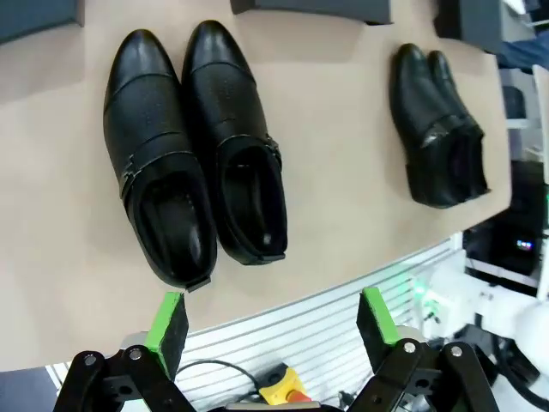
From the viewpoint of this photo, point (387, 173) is 46.2cm away.
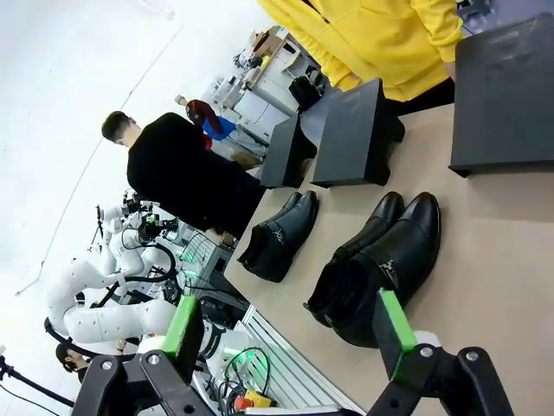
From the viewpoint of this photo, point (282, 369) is 83.6cm away.
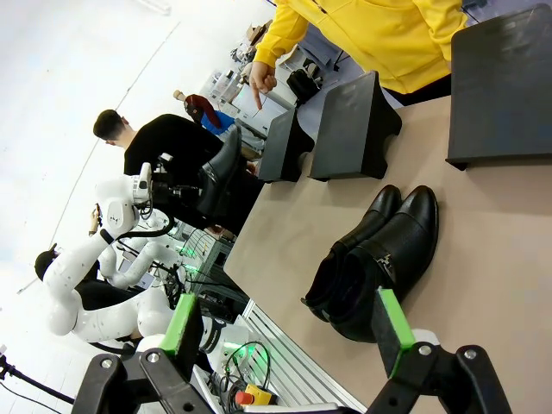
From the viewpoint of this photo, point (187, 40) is 443.5cm away.
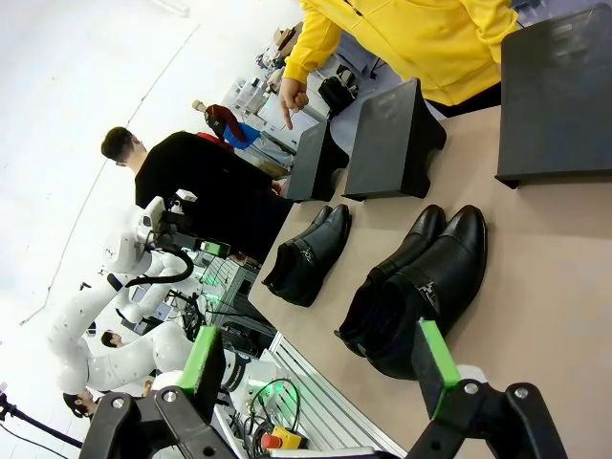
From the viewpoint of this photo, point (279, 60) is 410.1cm away.
